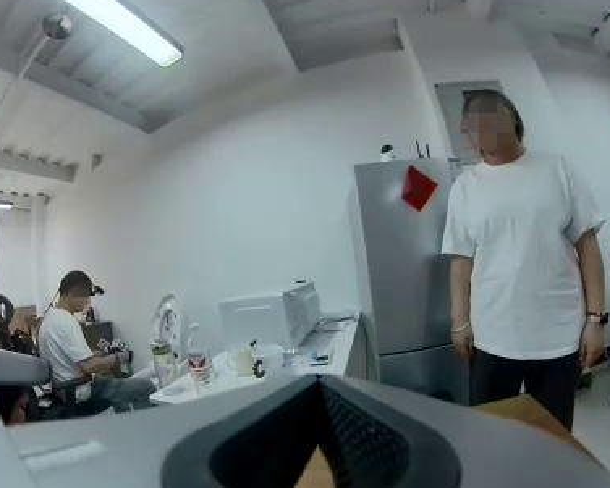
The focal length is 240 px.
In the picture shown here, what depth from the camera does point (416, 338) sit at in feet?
3.099

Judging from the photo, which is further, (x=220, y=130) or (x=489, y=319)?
(x=220, y=130)

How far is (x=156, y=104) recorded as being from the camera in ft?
7.099

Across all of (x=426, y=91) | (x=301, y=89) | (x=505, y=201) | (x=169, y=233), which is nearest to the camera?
(x=505, y=201)

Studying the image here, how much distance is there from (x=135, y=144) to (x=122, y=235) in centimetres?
105.7

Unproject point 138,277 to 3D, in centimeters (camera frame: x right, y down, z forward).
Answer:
(-173.1, 32.3, 226.6)

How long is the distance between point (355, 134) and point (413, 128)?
41.2 centimetres

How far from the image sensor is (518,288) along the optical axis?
574 millimetres

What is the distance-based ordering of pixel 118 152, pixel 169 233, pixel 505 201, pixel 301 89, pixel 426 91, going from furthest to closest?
pixel 118 152 > pixel 169 233 > pixel 301 89 > pixel 426 91 > pixel 505 201

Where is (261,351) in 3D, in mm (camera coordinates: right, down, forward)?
(-153, 369, 790)

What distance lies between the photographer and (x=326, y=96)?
69.57 inches

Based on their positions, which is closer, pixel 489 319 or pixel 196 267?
pixel 489 319

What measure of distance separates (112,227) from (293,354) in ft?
9.199

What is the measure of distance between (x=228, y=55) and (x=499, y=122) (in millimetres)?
2135

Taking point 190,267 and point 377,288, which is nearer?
point 377,288

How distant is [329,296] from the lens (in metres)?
1.636

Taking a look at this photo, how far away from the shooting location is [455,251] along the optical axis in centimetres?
81.4

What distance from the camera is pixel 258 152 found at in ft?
6.263

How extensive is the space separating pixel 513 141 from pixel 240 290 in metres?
1.863

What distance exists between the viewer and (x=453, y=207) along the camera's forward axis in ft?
2.698

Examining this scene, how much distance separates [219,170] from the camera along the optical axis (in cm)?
201.6

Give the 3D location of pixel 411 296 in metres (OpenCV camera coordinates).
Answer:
(0.452, 0.220, 0.963)

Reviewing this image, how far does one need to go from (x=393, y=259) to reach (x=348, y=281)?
2.129 feet
